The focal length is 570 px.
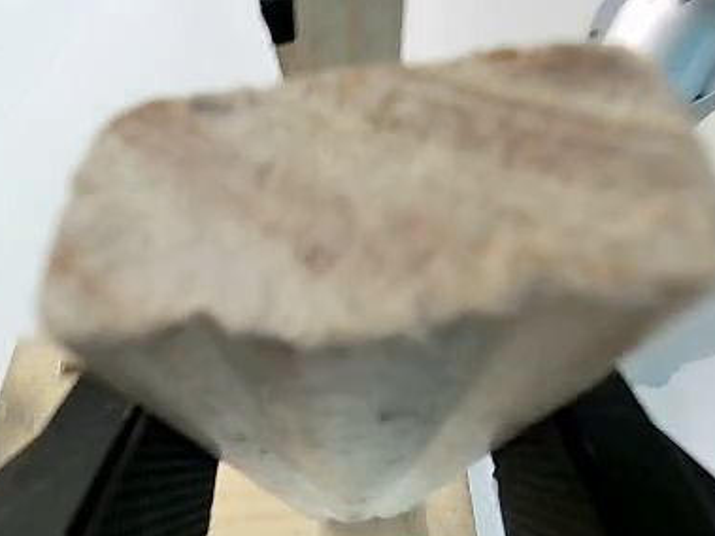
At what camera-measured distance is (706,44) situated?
0.221 meters

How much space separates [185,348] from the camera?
52 mm

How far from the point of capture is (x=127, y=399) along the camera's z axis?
0.205 ft

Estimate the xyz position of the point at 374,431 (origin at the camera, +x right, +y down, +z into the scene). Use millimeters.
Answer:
(2, 18, 63)

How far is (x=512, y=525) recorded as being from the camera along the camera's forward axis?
79 millimetres

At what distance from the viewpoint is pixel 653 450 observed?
61 mm

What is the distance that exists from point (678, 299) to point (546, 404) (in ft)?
0.070

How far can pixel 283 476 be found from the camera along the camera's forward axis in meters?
0.082

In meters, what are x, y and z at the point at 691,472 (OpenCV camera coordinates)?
(0.035, 0.022, 0.060)

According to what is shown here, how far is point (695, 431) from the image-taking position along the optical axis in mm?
254

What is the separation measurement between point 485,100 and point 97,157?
3.8 cm

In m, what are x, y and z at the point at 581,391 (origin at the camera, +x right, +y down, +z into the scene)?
(0.026, 0.014, 0.066)

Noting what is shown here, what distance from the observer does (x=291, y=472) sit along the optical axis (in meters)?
0.080

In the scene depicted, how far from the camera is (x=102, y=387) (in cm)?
6.6
